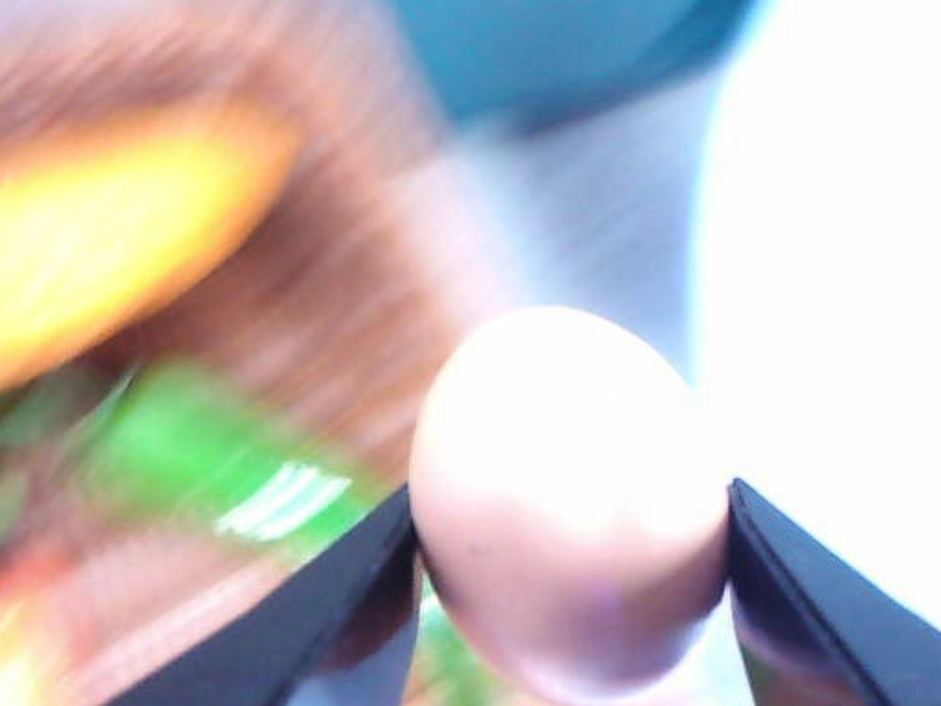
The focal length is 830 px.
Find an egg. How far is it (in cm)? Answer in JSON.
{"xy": [569, 481], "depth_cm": 9.3}
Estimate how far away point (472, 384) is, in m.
0.101
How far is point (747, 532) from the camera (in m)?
0.108
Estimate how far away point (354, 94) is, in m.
0.263
